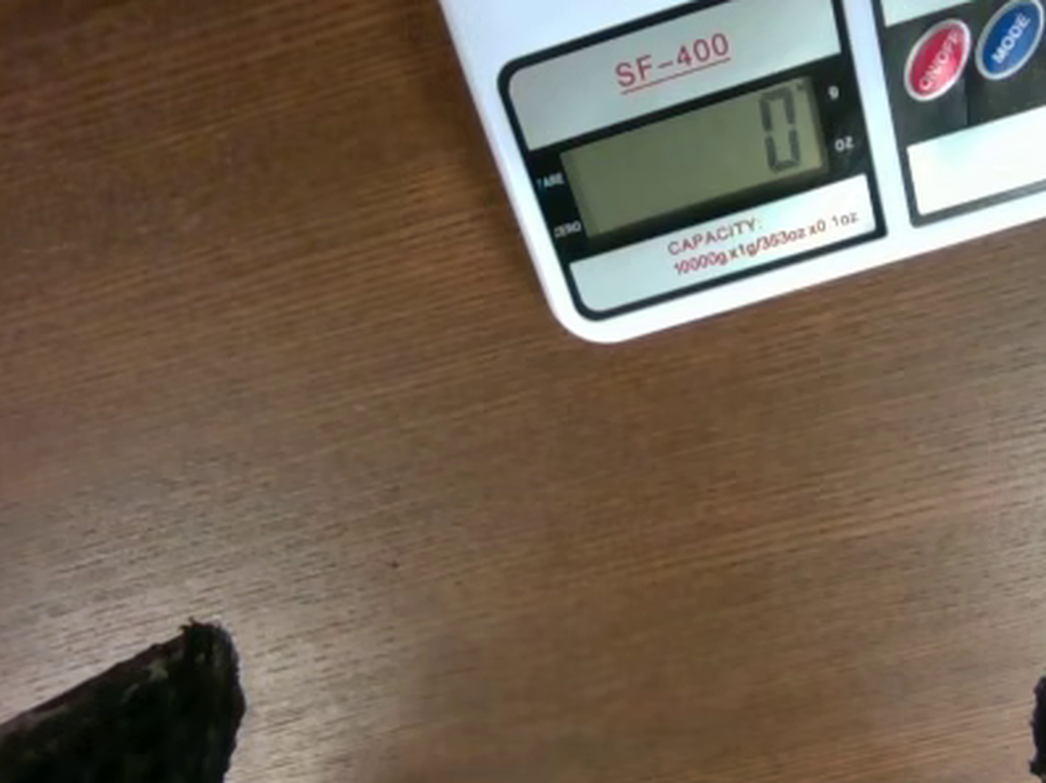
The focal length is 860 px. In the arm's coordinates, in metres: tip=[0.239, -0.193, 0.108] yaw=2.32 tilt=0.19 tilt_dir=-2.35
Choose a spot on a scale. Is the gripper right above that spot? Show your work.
Scale: pixel (795, 95)
Where the gripper would land: (653, 400)
Error right in the image ≈ 0.028 m
Error up in the image ≈ 0.070 m
Image right, in the arm's axes = (cos(yaw), sin(yaw)) = (cos(2.32), sin(2.32)) = (-0.681, 0.732)
Image up, in the arm's axes = (-sin(yaw), cos(yaw)) = (-0.732, -0.681)
Move = error right × image right + error up × image up = 0.028 × (-0.681, 0.732) + 0.070 × (-0.732, -0.681) = (-0.070, -0.027) m
Target = tip + move = (0.239, -0.193) + (-0.070, -0.027) = (0.169, -0.220) m
Length of the move = √((-0.070)² + (-0.027)²) = 0.075 m
Lined up (within 0.02 m)? 0.075 ≥ 0.02, so no
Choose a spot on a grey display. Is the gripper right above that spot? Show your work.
Grey display: pixel (742, 145)
Where the gripper would land: (653, 400)
Error right in the image ≈ 0.018 m
Error up in the image ≈ 0.060 m
Image right, in the arm's axes = (cos(yaw), sin(yaw)) = (cos(2.32), sin(2.32)) = (-0.681, 0.732)
Image up, in the arm's axes = (-sin(yaw), cos(yaw)) = (-0.732, -0.681)
Move = error right × image right + error up × image up = 0.018 × (-0.681, 0.732) + 0.060 × (-0.732, -0.681) = (-0.056, -0.028) m
Target = tip + move = (0.239, -0.193) + (-0.056, -0.028) = (0.183, -0.221) m
Length of the move = √((-0.056)² + (-0.028)²) = 0.063 m
Lined up (within 0.02 m)? 0.063 ≥ 0.02, so no
